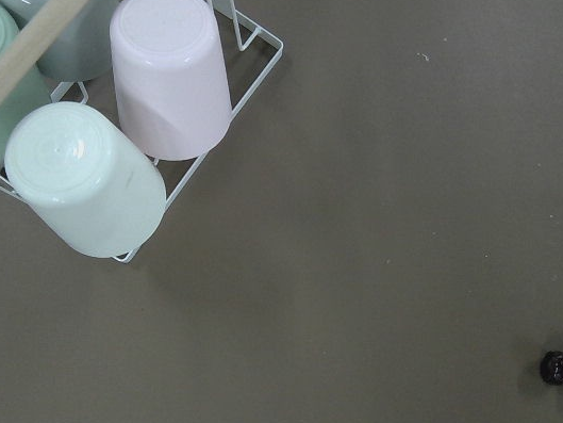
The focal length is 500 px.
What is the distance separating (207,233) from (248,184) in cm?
5.3

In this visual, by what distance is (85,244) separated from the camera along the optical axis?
0.287 metres

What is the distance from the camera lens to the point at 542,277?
1.384 ft

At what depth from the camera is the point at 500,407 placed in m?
0.397

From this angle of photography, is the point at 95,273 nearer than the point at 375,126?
Yes

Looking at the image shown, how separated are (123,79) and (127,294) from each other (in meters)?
0.183

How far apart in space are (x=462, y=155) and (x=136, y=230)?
28.6 centimetres

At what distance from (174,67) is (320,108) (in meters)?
0.194

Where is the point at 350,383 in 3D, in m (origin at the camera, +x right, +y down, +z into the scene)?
(0.054, 0.135, 0.389)

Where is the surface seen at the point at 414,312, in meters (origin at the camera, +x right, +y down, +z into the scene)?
(0.108, 0.082, 0.405)

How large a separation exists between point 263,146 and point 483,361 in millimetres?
251

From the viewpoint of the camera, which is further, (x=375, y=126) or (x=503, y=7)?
(x=503, y=7)

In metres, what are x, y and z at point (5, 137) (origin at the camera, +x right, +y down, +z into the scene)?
(-0.168, -0.045, 0.296)

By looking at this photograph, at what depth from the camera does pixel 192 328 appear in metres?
0.384

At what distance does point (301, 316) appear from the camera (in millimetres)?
395

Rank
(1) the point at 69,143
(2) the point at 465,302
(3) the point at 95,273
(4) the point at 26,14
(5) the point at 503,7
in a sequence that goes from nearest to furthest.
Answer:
(1) the point at 69,143
(4) the point at 26,14
(3) the point at 95,273
(2) the point at 465,302
(5) the point at 503,7

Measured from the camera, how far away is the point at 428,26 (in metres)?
0.455

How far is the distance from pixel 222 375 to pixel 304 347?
0.068m

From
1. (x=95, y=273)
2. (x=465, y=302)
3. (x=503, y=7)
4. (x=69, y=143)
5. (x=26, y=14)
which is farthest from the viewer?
(x=503, y=7)

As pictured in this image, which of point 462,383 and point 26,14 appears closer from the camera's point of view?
point 26,14

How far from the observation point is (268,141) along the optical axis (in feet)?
1.376

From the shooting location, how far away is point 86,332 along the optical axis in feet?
1.230

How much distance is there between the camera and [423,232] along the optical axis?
41.8 cm
